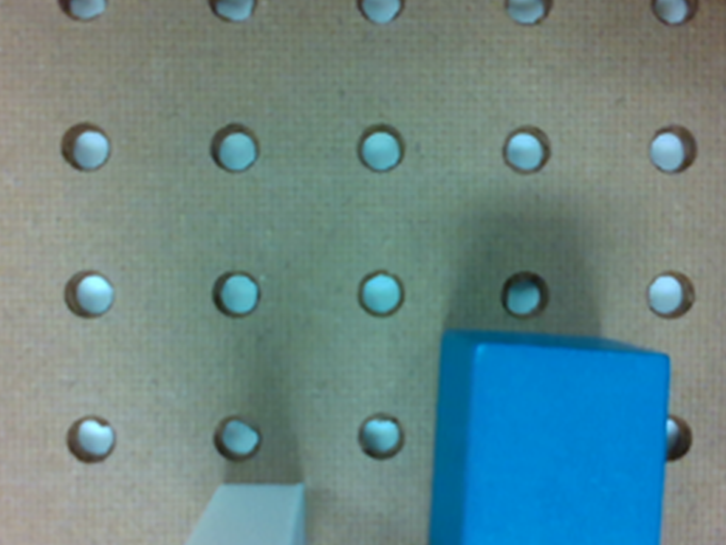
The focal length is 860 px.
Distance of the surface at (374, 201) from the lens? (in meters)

0.151 m from the camera.

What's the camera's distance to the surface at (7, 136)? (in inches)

Looks like 5.8 in.

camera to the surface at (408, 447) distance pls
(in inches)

Close to 6.0 in.

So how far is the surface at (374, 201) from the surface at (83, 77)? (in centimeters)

Around 5.4 cm.

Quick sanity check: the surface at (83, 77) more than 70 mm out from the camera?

yes

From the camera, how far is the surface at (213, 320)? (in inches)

Estimated at 5.9 in.

